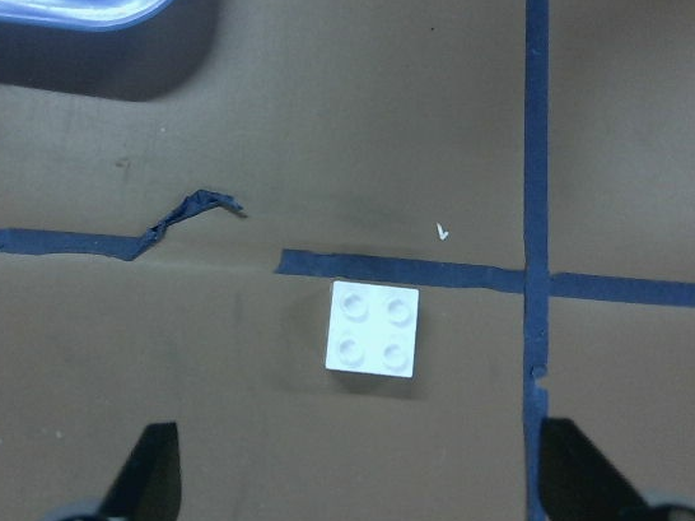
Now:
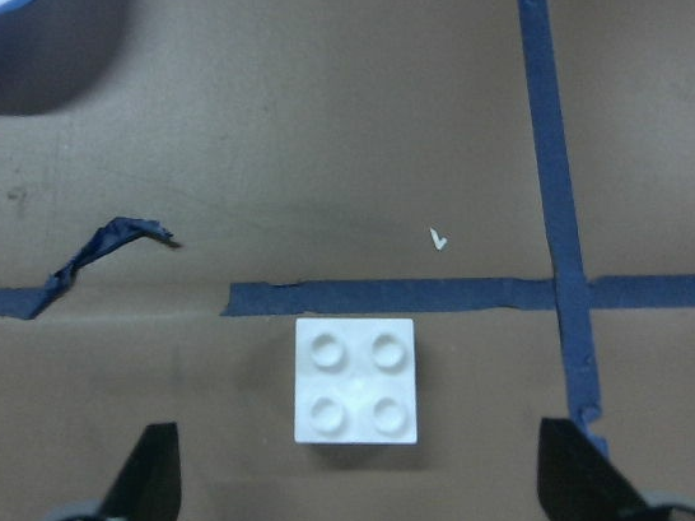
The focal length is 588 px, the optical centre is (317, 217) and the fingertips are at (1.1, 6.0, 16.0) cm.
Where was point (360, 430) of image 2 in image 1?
[373, 364]
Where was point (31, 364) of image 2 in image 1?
[129, 295]
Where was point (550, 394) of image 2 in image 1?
[512, 355]
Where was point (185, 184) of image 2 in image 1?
[253, 169]
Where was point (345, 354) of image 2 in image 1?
[367, 310]
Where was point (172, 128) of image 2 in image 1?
[246, 123]
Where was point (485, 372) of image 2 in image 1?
[466, 334]
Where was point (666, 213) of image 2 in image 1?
[616, 230]
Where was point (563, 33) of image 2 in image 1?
[557, 80]
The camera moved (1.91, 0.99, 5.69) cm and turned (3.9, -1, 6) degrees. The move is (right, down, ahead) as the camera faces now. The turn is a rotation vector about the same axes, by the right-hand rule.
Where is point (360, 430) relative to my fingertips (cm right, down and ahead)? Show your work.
Match in image 1: (373, 364)
Lens distortion: small
Corrected for the turn = (373, 364) rotated by (-3.9, 1, -6) degrees = (402, 400)
Shift in x = 402 - 360 = 42 px
Pixels from centre = 402 - 317 = 85 px
Depth = (focal length * move right - pixels from centre * move ahead) / shift = (588 * 1.91 - 85 * 5.69) / 42 = (1123.08 - 483.65) / 42 = 639.43 / 42 = 15.2 cm
Right of the camera = (x - centre x) * depth / focal length = (360 - 317) * 15.2 / 588 = 1.1 cm
Down from the camera = (y - centre y) * depth / focal length = (430 - 217) * 15.2 / 588 = 5.5 cm
From the fingertips = (right, down, depth) - fingertips = (1.1, 5.5, 15.2) - (1.1, 6.0, 16.0) = (0.0, -0.5, -0.8) cm
Would the fingertips close on that exact spot? yes
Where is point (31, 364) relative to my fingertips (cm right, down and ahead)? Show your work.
Match in image 1: (129, 295)
Lens distortion: small
Corrected for the turn = (129, 295) rotated by (-3.9, 1, -6) degrees = (149, 355)
Shift in x = 149 - 31 = 118 px
Pixels from centre = 149 - 317 = -168 px
Depth = (focal length * move right - pixels from centre * move ahead) / shift = (588 * 1.91 - (-168) * 5.69) / 118 = (1123.08 - (-955.92)) / 118 = 2079 / 118 = 17.6 cm
Right of the camera = (x - centre x) * depth / focal length = (31 - 317) * 17.6 / 588 = -8.6 cm
Down from the camera = (y - centre y) * depth / focal length = (364 - 217) * 17.6 / 588 = 4.4 cm
From the fingertips = (right, down, depth) - fingertips = (-8.6, 4.4, 17.6) - (1.1, 6.0, 16.0) = (-9.7, -1.6, 1.6) cm
Would the fingertips close on that exact spot? no
